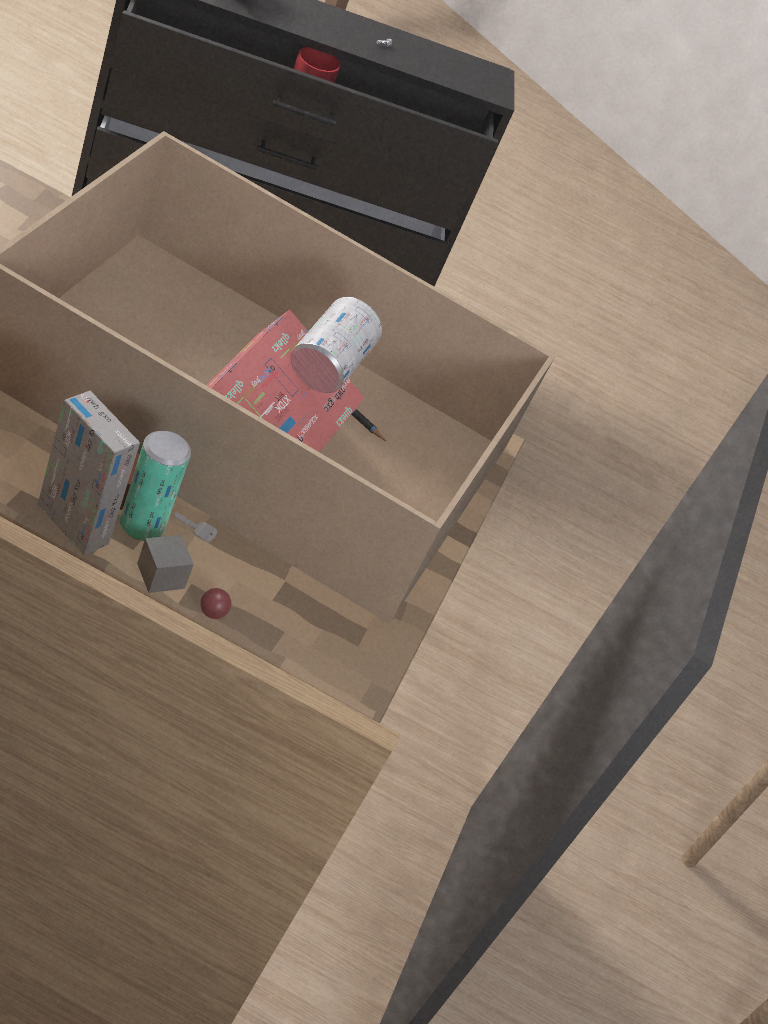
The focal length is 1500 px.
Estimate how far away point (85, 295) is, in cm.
196.9
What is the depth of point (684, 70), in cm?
414.2
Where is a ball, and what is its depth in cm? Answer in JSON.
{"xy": [215, 603], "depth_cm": 164.8}
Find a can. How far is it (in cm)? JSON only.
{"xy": [336, 345], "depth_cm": 180.5}
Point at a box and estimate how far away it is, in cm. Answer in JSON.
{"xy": [87, 472], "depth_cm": 160.6}
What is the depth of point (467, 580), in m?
2.97
